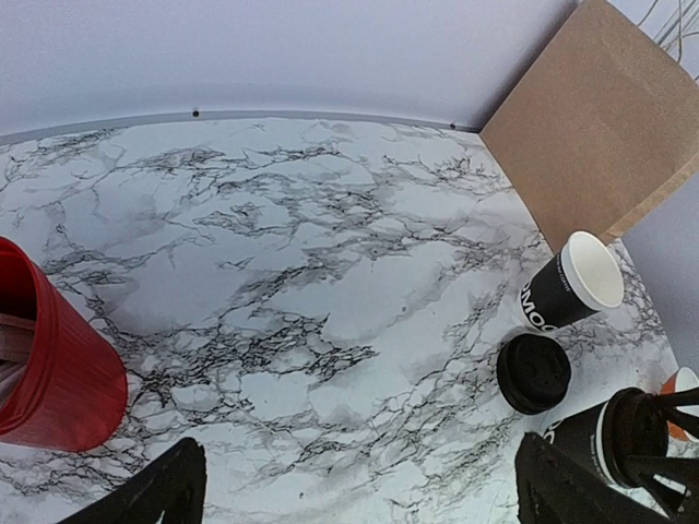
Suppose I rotate this shot 90° counterclockwise to make it portrait. Will the black cup at 623,428 sit higher or lower in the frame than the glossy red cup at 67,404?
higher

If the arm jogs its gripper a bit to the left in the camera image, does that move it toward or away from the glossy red cup at 67,404?
toward

Suppose the image is cut in two down the middle and only the right piece is saved. Is the black lid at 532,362 in the saved piece?
yes

Does dragging the black lid leftward take it away from the middle of the image?
no

